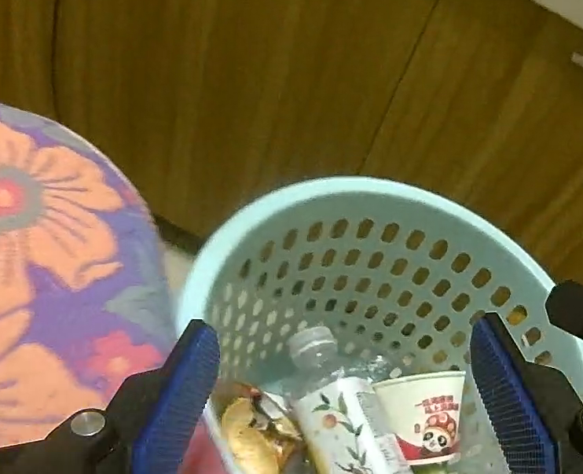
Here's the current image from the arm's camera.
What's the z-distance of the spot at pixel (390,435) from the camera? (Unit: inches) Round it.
14

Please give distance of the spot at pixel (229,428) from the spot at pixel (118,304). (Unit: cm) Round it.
25

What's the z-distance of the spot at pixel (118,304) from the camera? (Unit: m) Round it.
0.18

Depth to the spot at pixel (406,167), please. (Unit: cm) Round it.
70

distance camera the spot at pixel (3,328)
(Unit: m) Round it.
0.15

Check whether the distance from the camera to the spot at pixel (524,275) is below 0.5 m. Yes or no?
Yes

